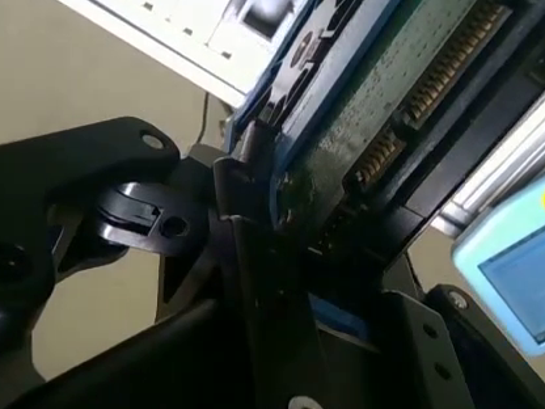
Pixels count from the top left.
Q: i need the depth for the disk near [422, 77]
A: Approx. 9.7 centimetres
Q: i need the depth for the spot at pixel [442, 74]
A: Approx. 9.6 centimetres
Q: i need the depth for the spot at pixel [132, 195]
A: Approx. 10.4 centimetres
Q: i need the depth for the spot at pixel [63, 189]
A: Approx. 8.8 centimetres
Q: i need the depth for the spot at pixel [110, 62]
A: Approx. 130.2 centimetres
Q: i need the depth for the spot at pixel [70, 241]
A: Approx. 9.6 centimetres
